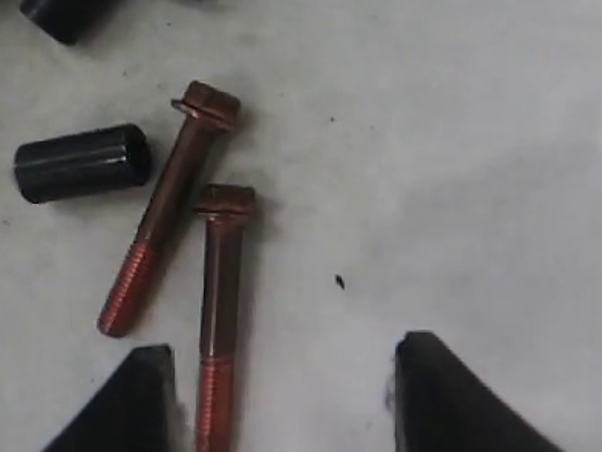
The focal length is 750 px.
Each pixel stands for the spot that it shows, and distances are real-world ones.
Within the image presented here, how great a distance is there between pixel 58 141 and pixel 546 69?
0.424ft

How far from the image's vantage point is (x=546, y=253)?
19.0cm

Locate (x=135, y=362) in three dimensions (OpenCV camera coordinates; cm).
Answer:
(-2.5, 2.0, 11.3)

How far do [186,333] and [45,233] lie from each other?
0.050 metres

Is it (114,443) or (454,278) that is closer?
(114,443)

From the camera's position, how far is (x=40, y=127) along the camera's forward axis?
0.701 ft

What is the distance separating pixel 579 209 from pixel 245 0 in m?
0.103

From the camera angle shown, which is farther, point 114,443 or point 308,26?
point 308,26

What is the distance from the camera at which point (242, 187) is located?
0.199 meters

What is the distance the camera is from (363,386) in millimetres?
196

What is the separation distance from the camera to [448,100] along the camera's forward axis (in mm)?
194

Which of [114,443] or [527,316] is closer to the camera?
[114,443]

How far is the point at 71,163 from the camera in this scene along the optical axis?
20.0 cm

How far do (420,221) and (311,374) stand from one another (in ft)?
0.160

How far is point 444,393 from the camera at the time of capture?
0.101 meters

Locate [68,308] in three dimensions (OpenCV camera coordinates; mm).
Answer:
(-65, 23, 210)

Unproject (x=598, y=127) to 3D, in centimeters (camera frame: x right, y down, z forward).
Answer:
(7.3, -2.4, 18.8)

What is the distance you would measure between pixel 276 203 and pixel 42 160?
64 millimetres

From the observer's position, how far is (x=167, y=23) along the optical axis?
0.208 m

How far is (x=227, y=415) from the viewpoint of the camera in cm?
19.9

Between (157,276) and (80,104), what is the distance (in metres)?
0.054
